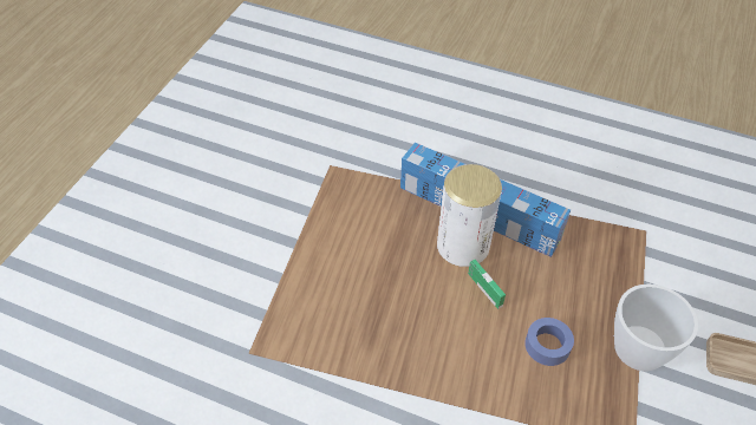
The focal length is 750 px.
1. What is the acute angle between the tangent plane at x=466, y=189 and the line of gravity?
Around 90 deg.
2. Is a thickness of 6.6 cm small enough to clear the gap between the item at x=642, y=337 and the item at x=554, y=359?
No.
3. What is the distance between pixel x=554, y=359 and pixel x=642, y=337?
Around 11.3 cm.
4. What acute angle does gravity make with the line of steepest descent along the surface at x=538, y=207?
Around 90 deg.
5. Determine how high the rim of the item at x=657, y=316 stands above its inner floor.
Around 6.3 cm.
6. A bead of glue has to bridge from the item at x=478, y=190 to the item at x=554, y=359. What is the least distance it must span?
Around 10.7 cm.
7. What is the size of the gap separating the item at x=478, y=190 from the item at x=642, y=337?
Around 16.5 cm.
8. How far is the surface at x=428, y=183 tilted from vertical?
Around 0 deg.
